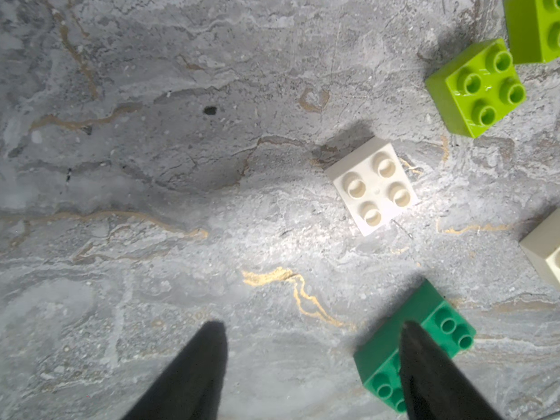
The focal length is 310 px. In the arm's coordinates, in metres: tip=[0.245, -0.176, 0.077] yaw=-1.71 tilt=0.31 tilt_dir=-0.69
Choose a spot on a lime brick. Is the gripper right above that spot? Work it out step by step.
Lime brick: at (555, 21)
Going straight down, the gripper lands at: (292, 244)
Gap right in the image ≈ 0.120 m
Gap up in the image ≈ 0.103 m
Image right, in the arm's axes = (cos(yaw), sin(yaw)) = (cos(-1.71), sin(-1.71)) = (-0.139, -0.990)
Image up, in the arm's axes = (-sin(yaw), cos(yaw)) = (0.990, -0.139)
Move = gap right * image right + gap up * image up = 0.120 * (-0.139, -0.990) + 0.103 * (0.990, -0.139) = (0.085, -0.133) m
New position = tip + move = (0.245, -0.176) + (0.085, -0.133) = (0.330, -0.309) m
Length of the move = sqrt(0.085^2 + (-0.133)^2) = 0.158 m
Lined up (within 0.02 m)? 0.158 >= 0.02, so no
